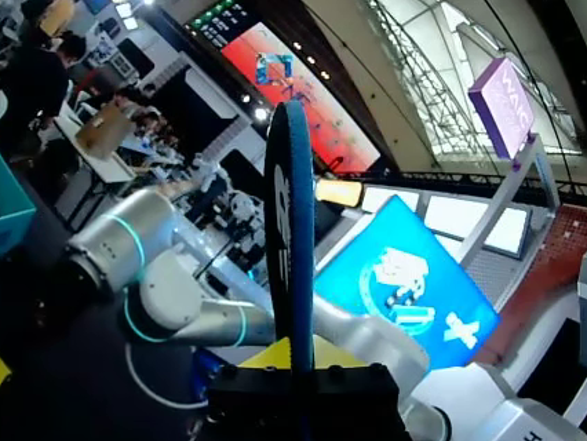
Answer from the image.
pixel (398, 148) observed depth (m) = 6.42
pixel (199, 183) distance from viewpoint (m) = 4.85
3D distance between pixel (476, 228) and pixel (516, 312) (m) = 0.83
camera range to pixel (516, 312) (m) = 1.74
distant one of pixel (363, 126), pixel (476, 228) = pixel (363, 126)
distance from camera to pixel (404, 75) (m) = 5.73
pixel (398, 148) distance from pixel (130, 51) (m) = 7.03
